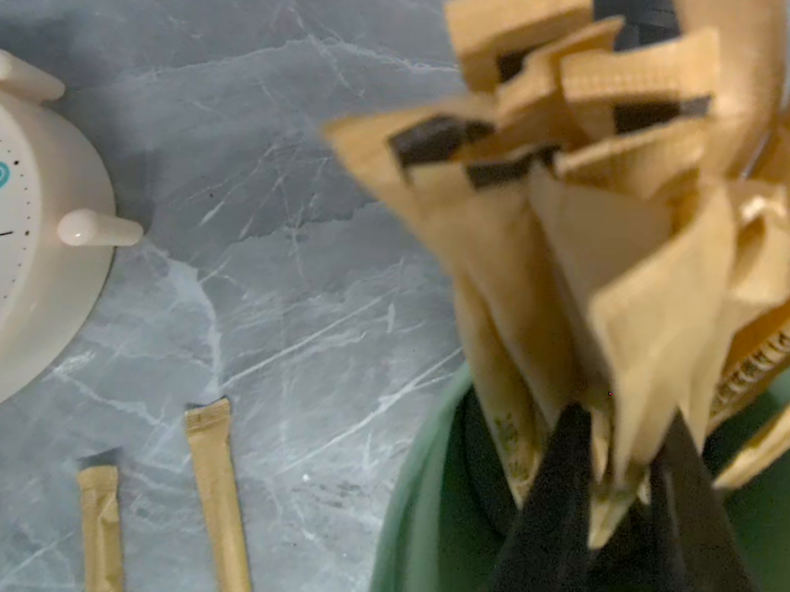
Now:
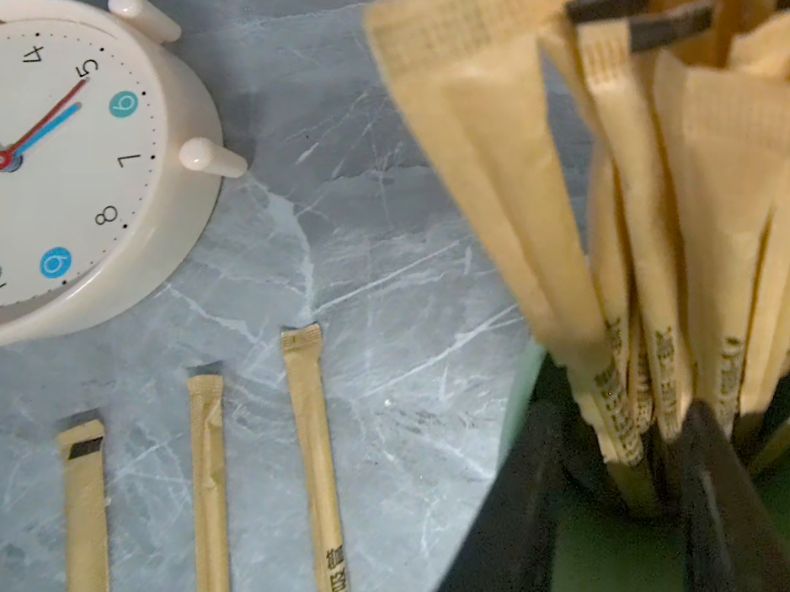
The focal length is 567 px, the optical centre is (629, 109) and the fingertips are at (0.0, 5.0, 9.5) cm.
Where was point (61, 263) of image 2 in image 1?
out of view
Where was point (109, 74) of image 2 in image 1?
out of view
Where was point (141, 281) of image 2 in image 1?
[19, 370]
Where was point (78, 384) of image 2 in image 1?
out of view
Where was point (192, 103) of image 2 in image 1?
[74, 169]
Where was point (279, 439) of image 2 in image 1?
[184, 528]
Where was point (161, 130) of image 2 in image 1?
[35, 203]
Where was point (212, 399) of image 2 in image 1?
[106, 493]
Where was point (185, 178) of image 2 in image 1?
[66, 254]
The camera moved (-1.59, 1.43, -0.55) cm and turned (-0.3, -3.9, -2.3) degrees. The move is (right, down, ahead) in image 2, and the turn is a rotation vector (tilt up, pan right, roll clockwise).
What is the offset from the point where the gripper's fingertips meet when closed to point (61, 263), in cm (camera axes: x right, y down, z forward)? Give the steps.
In image 1: out of view, so can't triangulate
Depth by eye ≈ 20.9 cm
Right of the camera ≈ -21.0 cm
Down from the camera ≈ 5.3 cm
From the fingertips = (right, down, depth) − fingertips = (-21.0, 5.3, 20.9) − (0.0, 5.0, 9.5) = (-21.0, 0.3, 11.4) cm
Would closing now pinch that exact spot? no
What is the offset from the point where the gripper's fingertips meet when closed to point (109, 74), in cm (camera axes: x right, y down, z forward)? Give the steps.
In image 1: out of view, so can't triangulate
Depth by eye ≈ 22.6 cm
Right of the camera = (x − centre x) × depth / focal length = (109 − 629) × 22.6 / 567 = -20.7 cm
Down from the camera = (y − centre y) × depth / focal length = (74 − 109) × 22.6 / 567 = -1.4 cm
From the fingertips = (right, down, depth) − fingertips = (-20.7, -1.4, 22.6) − (0.0, 5.0, 9.5) = (-20.7, -6.4, 13.1) cm
Would closing now pinch that exact spot? no
